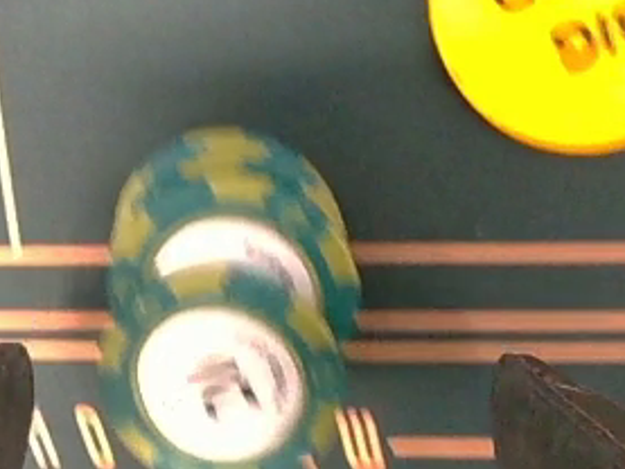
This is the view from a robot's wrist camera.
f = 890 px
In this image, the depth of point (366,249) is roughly 15.6 centimetres.
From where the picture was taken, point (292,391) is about 14.0 centimetres away.
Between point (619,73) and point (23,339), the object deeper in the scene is point (23,339).
